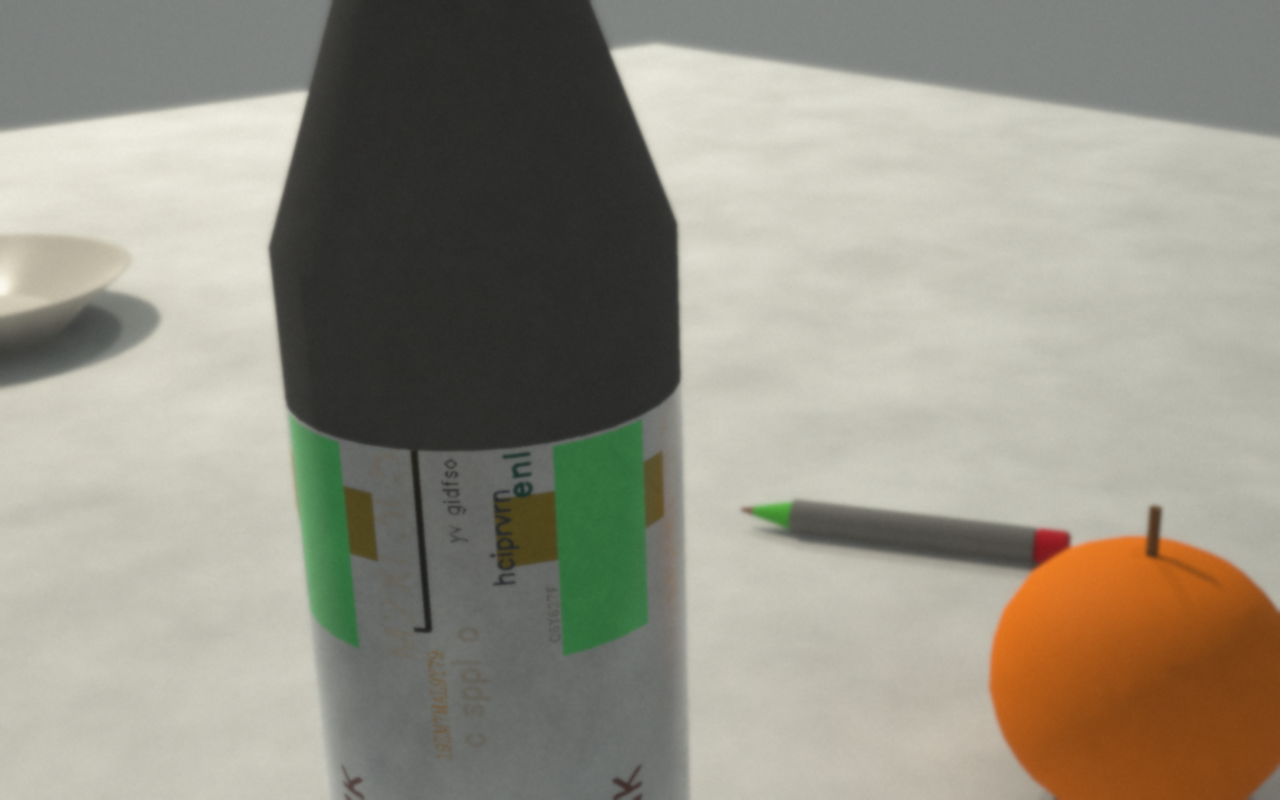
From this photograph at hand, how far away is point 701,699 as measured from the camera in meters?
0.379

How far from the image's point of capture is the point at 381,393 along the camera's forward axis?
21.9 centimetres

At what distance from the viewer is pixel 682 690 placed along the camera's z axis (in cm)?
25.7

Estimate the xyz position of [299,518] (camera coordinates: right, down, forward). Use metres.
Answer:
(-0.051, 0.018, 0.243)

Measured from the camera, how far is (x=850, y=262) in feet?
2.402

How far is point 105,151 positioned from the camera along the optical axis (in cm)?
102.9

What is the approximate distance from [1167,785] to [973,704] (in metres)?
0.074

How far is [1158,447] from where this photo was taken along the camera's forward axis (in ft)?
1.693

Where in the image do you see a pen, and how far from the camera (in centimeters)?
(916, 530), 44.7 centimeters

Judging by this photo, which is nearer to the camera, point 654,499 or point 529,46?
point 529,46

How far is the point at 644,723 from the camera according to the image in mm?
246

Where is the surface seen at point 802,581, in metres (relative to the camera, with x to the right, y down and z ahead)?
(0.043, 0.049, 0.435)

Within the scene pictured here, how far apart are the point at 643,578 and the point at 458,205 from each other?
0.207ft

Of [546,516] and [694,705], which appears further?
[694,705]

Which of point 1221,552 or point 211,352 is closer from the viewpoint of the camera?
point 1221,552

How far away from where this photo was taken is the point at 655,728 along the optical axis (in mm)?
249

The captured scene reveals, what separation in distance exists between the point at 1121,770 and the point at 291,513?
0.270 metres

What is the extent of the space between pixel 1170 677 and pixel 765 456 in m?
0.229
